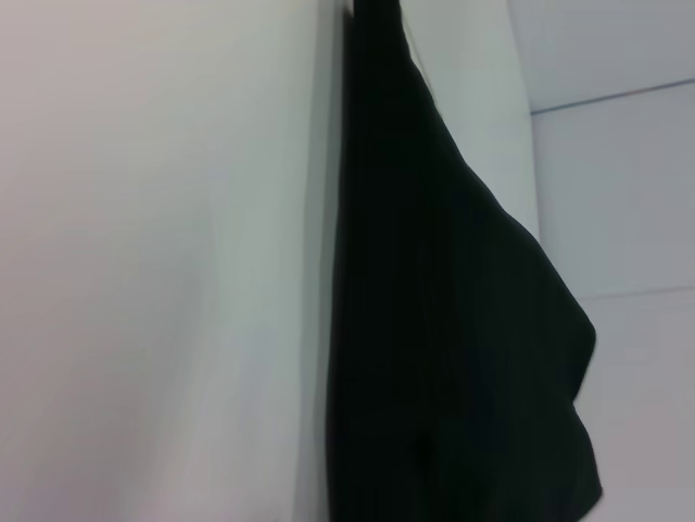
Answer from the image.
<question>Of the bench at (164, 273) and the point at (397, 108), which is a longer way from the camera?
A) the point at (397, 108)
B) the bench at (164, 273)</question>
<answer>A</answer>
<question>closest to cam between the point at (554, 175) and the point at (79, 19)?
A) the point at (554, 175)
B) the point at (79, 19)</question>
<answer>B</answer>
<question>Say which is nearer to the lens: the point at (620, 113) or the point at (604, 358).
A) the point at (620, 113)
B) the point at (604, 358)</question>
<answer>B</answer>
